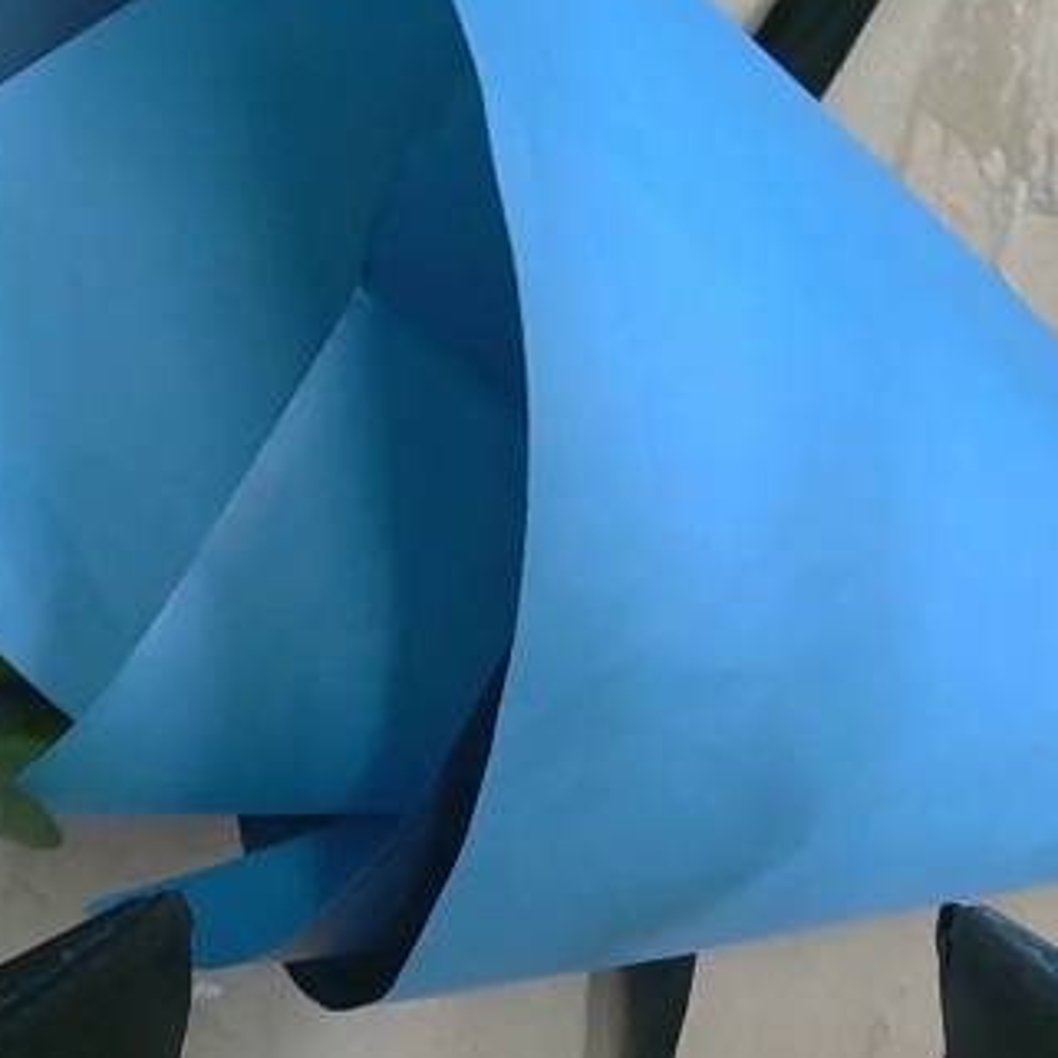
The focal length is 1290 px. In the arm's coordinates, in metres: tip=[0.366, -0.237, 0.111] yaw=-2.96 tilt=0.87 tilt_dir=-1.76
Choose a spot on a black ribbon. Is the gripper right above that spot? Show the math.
Black ribbon: pixel (819, 14)
Going straight down, the gripper lands at: (547, 924)
Offset right in the image ≈ 0.094 m
Offset up in the image ≈ 0.165 m
Image right, in the arm's axes = (cos(yaw), sin(yaw)) = (cos(-2.96), sin(-2.96)) = (-0.984, -0.181)
Image up, in the arm's axes = (-sin(yaw), cos(yaw)) = (0.181, -0.984)
Move = offset right × image right + offset up × image up = 0.094 × (-0.984, -0.181) + 0.165 × (0.181, -0.984) = (-0.063, -0.179) m
Target = tip + move = (0.366, -0.237) + (-0.063, -0.179) = (0.303, -0.416) m
Length of the move = √((-0.063)² + (-0.179)²) = 0.190 m
Lined up (within 0.02 m)? 0.190 ≥ 0.02, so no
